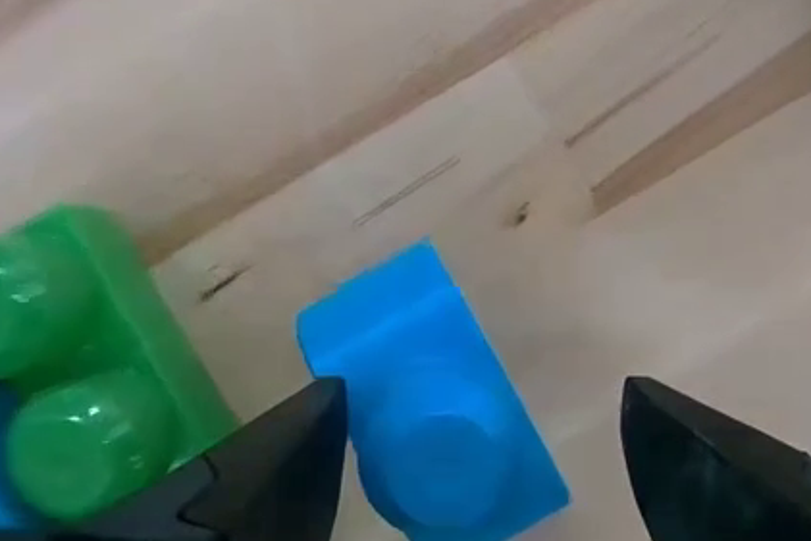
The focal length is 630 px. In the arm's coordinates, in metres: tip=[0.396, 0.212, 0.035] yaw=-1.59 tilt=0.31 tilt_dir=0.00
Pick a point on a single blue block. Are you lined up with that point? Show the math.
Single blue block: pixel (434, 416)
Spot straight below the gripper: (491, 408)
Gap right in the image ~ -0.010 m
Gap up in the image ~ 0.002 m
Image right, in the arm's axes = (cos(yaw), sin(yaw)) = (cos(-1.59), sin(-1.59)) = (-0.019, -1.000)
Image up, in the arm's axes = (-sin(yaw), cos(yaw)) = (1.000, -0.019)
Move = gap right * image right + gap up * image up = -0.010 * (-0.019, -1.000) + 0.002 * (1.000, -0.019) = (0.002, 0.010) m
New position = tip + move = (0.396, 0.212) + (0.002, 0.010) = (0.398, 0.222) m
Length of the move = sqrt(0.002**2 + 0.010**2) = 0.010 m
Lined up (within 0.02 m)? 0.010 < 0.02, so yes
